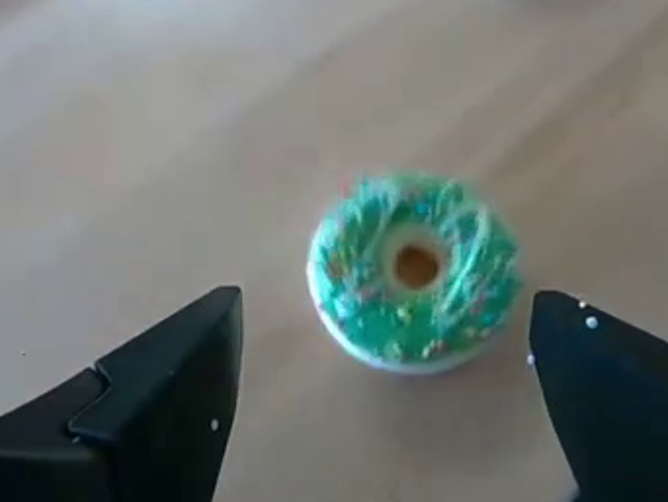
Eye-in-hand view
Distance from the fingertips to the green donut at pixel (411, 270): 0.040 meters.
